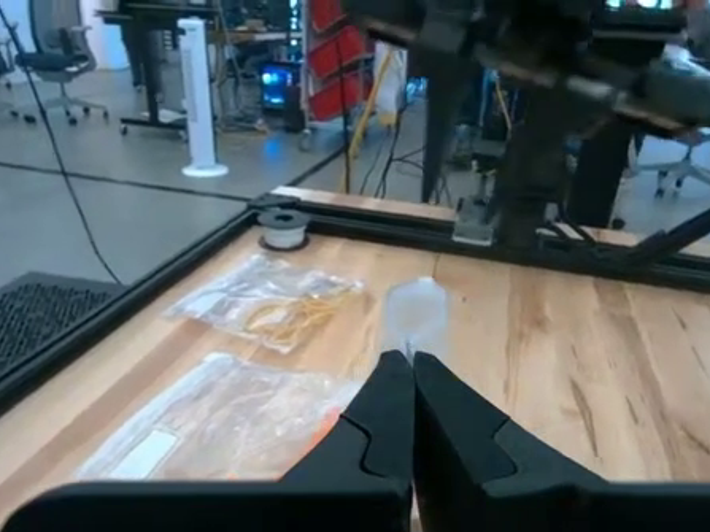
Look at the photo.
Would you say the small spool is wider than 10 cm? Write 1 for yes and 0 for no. 0
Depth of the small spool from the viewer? roughly 67.6 cm
